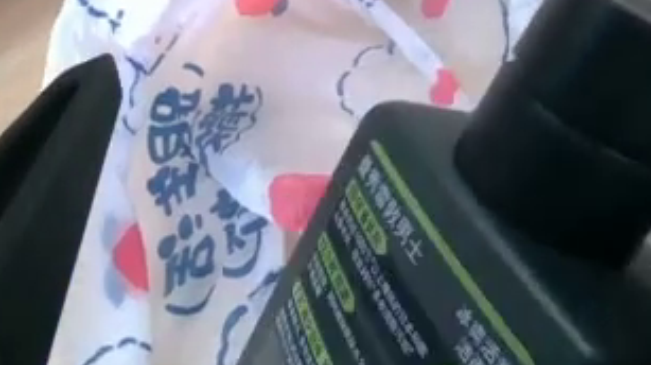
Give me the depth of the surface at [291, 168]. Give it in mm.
I'd estimate 210 mm.
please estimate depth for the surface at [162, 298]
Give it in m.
Approximately 0.218 m.
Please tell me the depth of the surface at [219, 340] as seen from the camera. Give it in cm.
20.9 cm from the camera.
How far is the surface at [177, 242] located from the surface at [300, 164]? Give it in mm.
Around 47 mm, point to point.
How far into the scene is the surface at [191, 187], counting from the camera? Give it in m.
Approximately 0.222 m.
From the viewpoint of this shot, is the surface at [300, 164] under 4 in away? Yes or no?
No.
